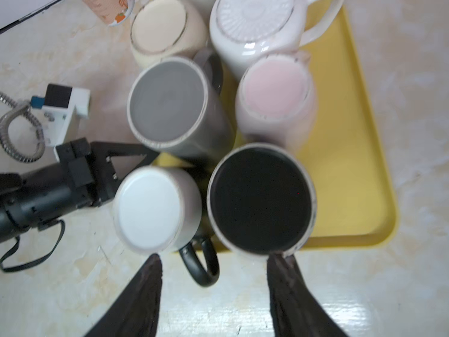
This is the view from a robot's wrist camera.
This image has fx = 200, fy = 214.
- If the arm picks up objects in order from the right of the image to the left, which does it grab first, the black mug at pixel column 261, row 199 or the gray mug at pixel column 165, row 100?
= the black mug
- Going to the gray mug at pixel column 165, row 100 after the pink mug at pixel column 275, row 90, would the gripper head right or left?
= left
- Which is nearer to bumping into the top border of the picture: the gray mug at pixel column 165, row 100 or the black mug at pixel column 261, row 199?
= the gray mug
